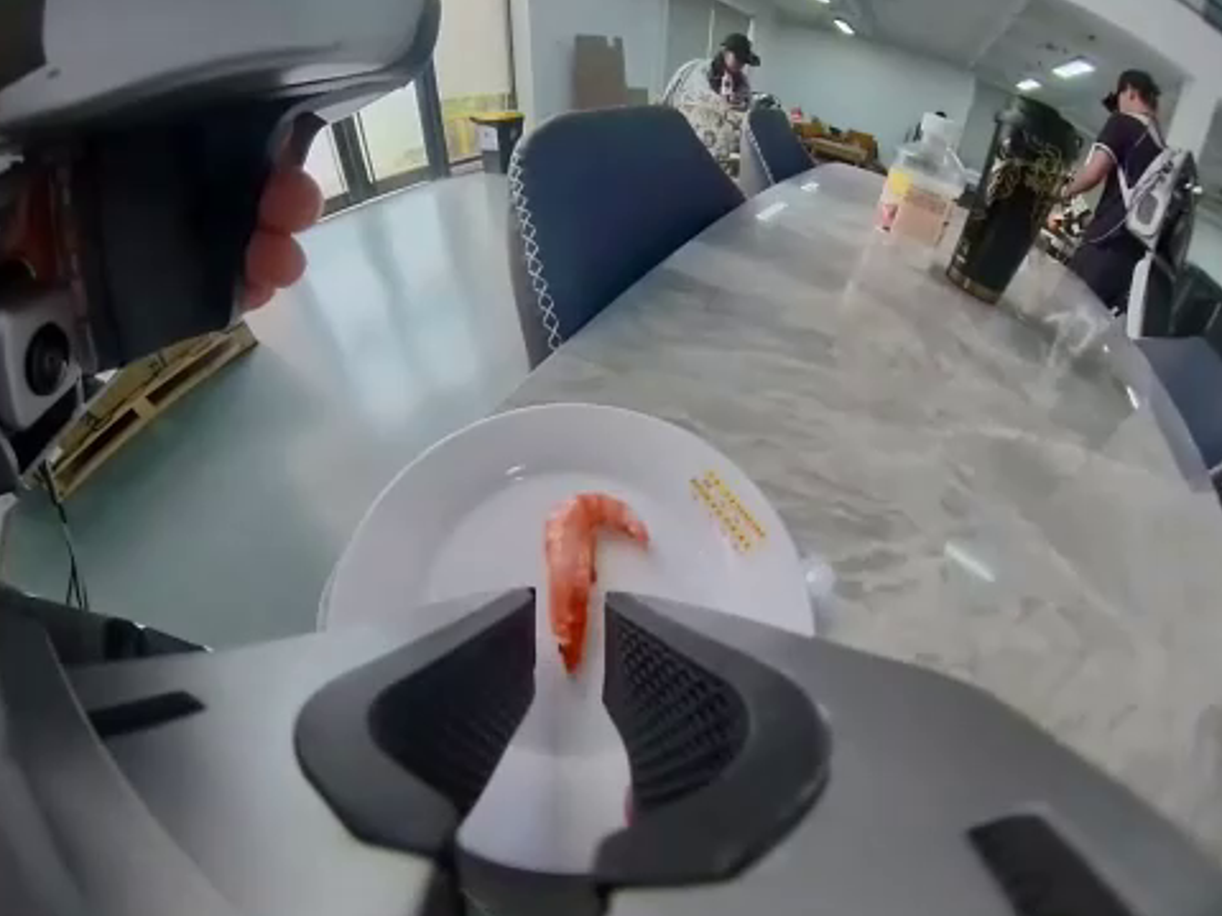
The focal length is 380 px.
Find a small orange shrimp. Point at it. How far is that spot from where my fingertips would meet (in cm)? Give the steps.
Where the fingertips would meet: at (548, 591), depth ~ 10.7 cm
Small orange shrimp: at (577, 554), depth ~ 12.2 cm
Ahead = object depth - fingertip depth = 12.2 - 10.7 = 1.5 cm
Right of the fingertips ~ 0.9 cm
Down from the fingertips ~ -0.5 cm
Straight-line distance = sqrt(ahead**2 + right**2 + down**2) = sqrt(1.5**2 + 0.9**2 + (-0.5)**2) = 1.8 cm
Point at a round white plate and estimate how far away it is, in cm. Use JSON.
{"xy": [429, 565], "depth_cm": 12.9}
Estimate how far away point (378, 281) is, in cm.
191.2
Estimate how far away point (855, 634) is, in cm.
10.2
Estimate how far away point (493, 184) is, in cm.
302.7
